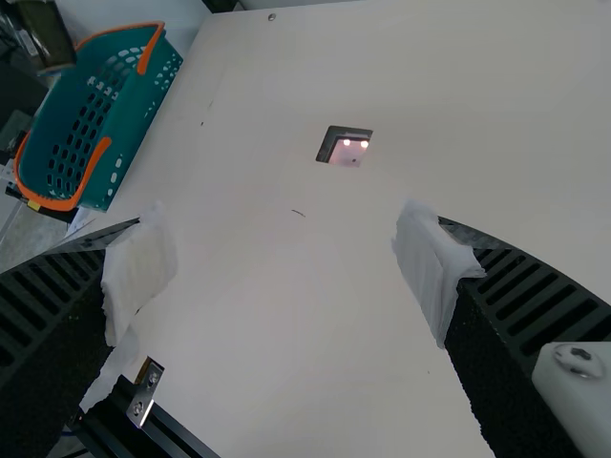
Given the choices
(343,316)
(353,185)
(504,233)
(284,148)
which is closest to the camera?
(504,233)

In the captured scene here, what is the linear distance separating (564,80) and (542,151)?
3.01 inches

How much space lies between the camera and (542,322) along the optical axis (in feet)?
0.21

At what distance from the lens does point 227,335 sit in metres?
0.44

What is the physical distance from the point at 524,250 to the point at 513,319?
300 millimetres

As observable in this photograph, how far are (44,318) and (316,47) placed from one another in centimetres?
53.1

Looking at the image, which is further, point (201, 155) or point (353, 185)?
point (201, 155)

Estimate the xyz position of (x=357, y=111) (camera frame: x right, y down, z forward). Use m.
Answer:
(0.062, -0.143, 0.456)

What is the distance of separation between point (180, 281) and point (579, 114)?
1.584 feet

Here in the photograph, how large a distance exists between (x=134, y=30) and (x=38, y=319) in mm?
802

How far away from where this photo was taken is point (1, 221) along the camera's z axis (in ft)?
6.88

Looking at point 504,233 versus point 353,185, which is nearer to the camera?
point 504,233

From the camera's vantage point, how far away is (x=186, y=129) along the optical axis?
603 mm

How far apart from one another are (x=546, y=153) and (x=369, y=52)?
248 mm

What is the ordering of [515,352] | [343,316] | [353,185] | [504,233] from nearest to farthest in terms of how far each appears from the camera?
[515,352]
[504,233]
[343,316]
[353,185]

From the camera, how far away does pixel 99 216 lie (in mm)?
682

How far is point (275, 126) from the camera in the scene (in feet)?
1.68

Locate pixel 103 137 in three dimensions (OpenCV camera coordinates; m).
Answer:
(-0.326, -0.146, 0.598)

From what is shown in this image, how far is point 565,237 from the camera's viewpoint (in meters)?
0.32

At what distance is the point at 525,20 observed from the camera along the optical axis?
0.39 m

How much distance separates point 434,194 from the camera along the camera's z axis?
0.38 meters

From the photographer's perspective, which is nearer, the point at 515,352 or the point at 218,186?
the point at 515,352

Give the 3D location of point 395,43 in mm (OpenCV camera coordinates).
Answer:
(111, -230, 462)
